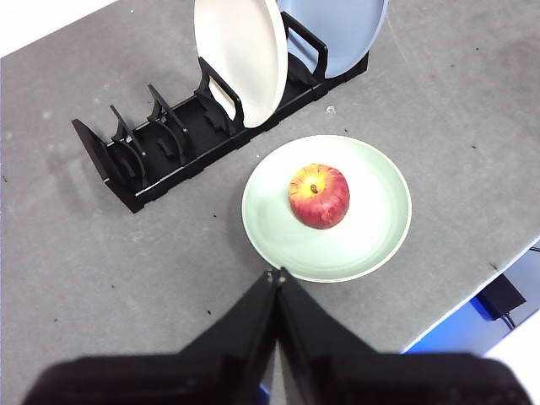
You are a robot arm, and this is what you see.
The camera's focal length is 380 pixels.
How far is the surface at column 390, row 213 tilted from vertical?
66 degrees
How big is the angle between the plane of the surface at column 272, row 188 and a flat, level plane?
17 degrees
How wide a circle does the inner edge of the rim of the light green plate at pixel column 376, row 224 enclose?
18.0 cm
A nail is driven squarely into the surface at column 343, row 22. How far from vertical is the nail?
52 degrees
